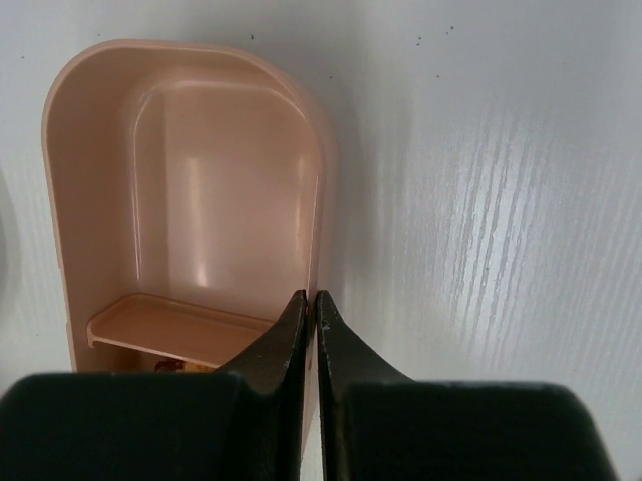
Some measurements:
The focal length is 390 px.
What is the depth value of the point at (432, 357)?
Its depth is about 18.3cm.

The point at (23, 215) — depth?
Looks like 19.8cm.

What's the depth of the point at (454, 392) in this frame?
It's about 3.3cm away.

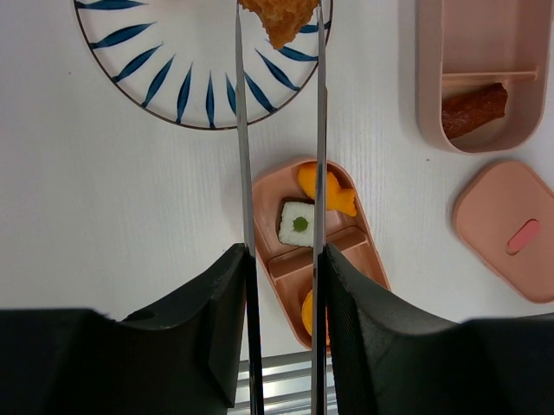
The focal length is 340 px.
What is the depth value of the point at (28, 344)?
Its depth is about 3.3cm.

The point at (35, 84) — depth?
Looks like 27.8cm.

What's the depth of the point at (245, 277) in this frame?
It's about 13.1cm away.

